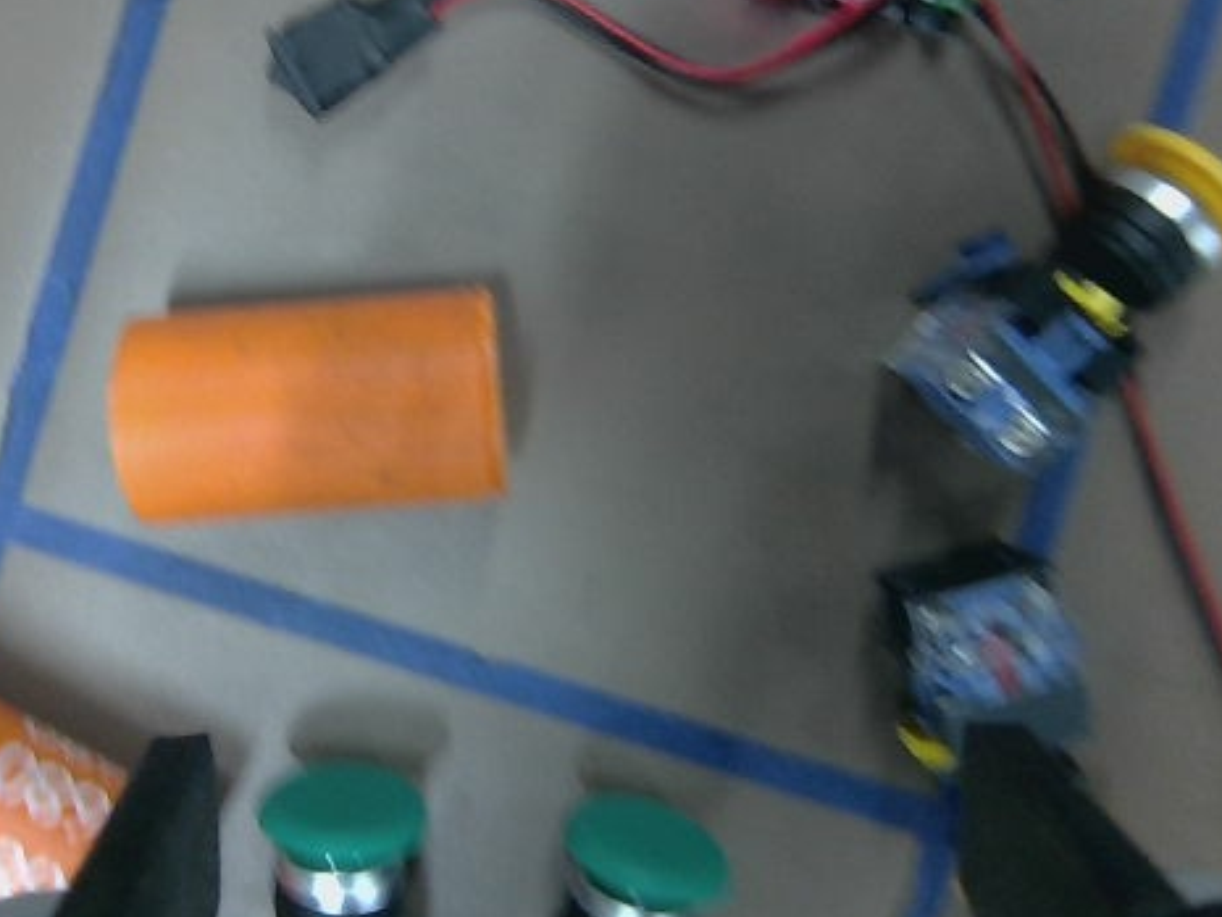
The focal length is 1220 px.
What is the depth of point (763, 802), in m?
0.30
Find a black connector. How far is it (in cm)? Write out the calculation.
Pixel: (337, 45)
Edges: (326, 4), (377, 75)
Size in the image = sqrt((377 - 326)**2 + (75 - 4)**2) = 87 px
Real size ~ 1.9 cm
Distance = focal length * real size / size in the image = 1220 * 1.9 / 87 = 26.6 cm
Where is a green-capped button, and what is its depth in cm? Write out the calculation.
Pixel: (350, 815)
Edges: (258, 817), (424, 817)
Size in the image = 424 - 258 = 166 px
Real size ~ 3.7 cm
Distance = focal length * real size / size in the image = 1220 * 3.7 / 166 = 27.2 cm
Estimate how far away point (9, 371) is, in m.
0.29
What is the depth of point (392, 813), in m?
0.28
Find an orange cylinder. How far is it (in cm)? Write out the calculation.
Pixel: (332, 400)
Edges: (112, 420), (500, 390)
Size in the image = sqrt((500 - 112)**2 + (420 - 390)**2) = 389 px
Real size ~ 7.9 cm
Distance = focal length * real size / size in the image = 1220 * 7.9 / 389 = 24.8 cm
